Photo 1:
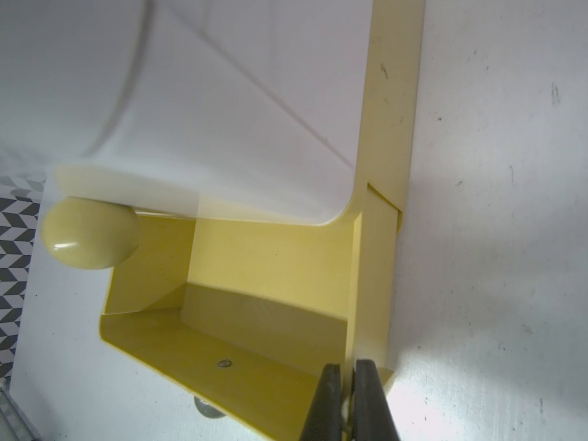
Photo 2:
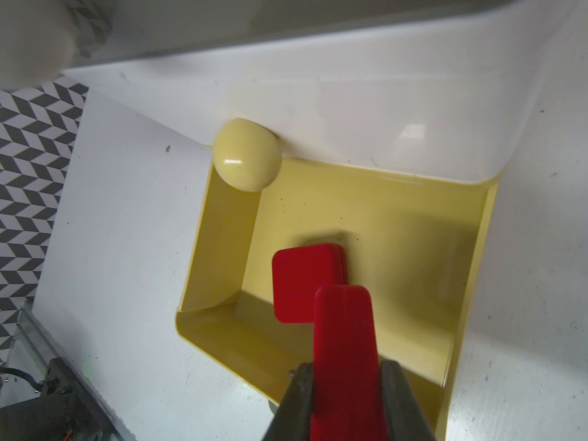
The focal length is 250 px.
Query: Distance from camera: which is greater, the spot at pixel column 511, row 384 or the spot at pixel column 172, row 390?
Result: The spot at pixel column 172, row 390.
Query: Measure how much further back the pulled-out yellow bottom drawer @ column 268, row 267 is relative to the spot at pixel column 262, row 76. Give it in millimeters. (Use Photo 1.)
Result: 129mm.
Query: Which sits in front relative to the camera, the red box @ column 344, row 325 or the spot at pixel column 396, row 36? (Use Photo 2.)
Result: The spot at pixel column 396, row 36.
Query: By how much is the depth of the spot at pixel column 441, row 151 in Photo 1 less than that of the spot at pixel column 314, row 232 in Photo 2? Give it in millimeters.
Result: 74mm.
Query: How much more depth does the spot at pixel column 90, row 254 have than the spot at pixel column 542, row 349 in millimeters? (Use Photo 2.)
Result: 317mm.
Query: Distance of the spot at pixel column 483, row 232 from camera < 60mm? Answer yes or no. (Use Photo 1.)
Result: No.
